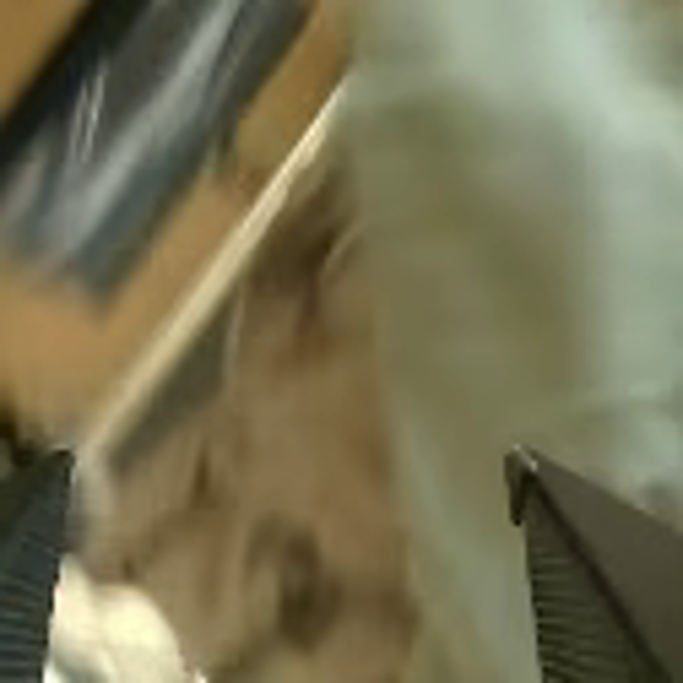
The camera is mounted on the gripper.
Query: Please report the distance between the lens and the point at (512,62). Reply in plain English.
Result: About 0.473 m from the camera.
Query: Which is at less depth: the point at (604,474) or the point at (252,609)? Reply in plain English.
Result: The point at (604,474), by the look of it.
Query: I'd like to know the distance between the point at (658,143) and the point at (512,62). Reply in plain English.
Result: Just about 0.060 m.
